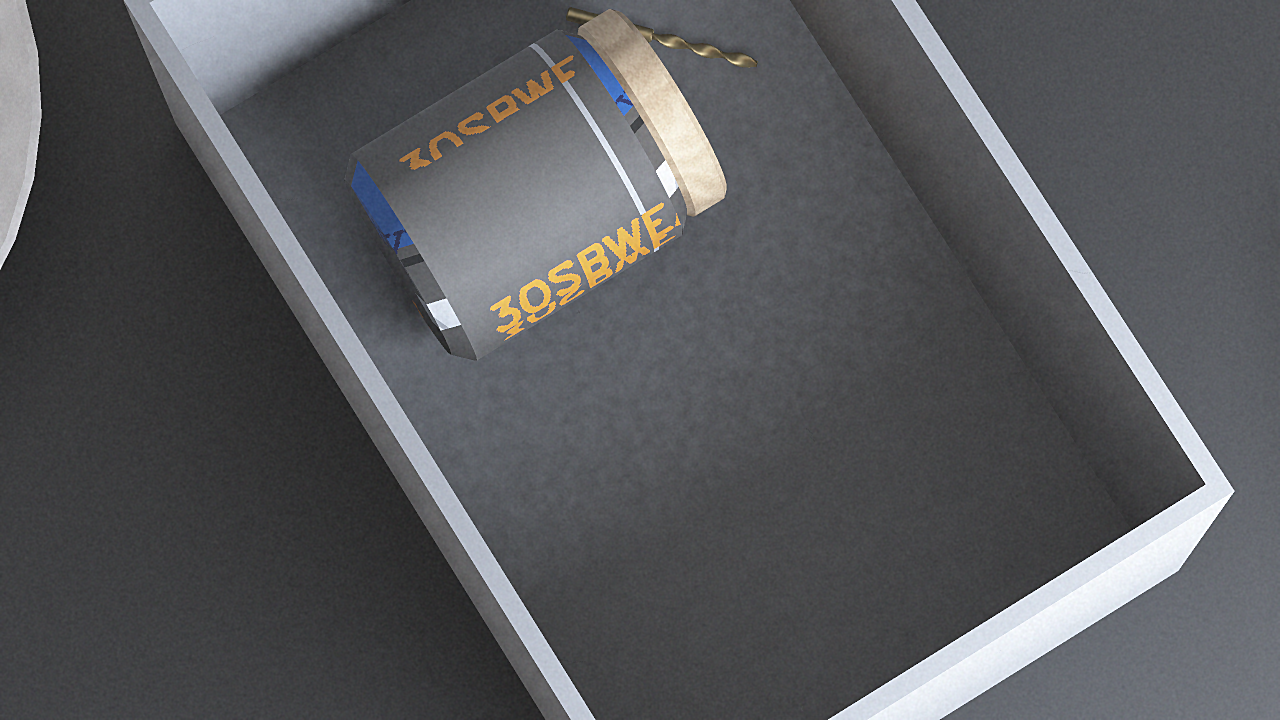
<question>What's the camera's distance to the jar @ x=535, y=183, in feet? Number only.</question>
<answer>5.3</answer>
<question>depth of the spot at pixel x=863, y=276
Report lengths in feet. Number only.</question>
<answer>5.5</answer>
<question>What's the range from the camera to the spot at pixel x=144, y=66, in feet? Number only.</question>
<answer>5.6</answer>
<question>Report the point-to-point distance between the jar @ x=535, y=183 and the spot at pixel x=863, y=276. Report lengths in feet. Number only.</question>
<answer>0.4</answer>
